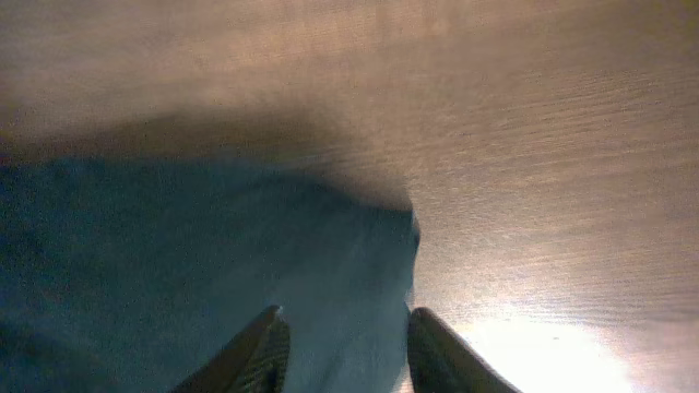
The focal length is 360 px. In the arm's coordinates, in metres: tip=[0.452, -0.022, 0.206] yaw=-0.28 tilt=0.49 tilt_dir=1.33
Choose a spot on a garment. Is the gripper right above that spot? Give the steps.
Garment: pixel (154, 247)
Going straight down, the gripper lands at: (352, 252)
Gap right in the picture ~ -0.171 m
Gap up in the picture ~ 0.003 m
Picture right, in the arm's axes = (cos(yaw), sin(yaw)) = (cos(-0.28), sin(-0.28)) = (0.961, -0.276)
Picture up, in the arm's axes = (-sin(yaw), cos(yaw)) = (0.276, 0.961)
Move = gap right * picture right + gap up * picture up = -0.171 * (0.961, -0.276) + 0.003 * (0.276, 0.961) = (-0.164, 0.050) m
New position = tip + move = (0.452, -0.022) + (-0.164, 0.050) = (0.288, 0.028) m
Length of the move = sqrt((-0.164)**2 + 0.050**2) = 0.171 m
Lined up (within 0.02 m)? 0.171 >= 0.02, so no
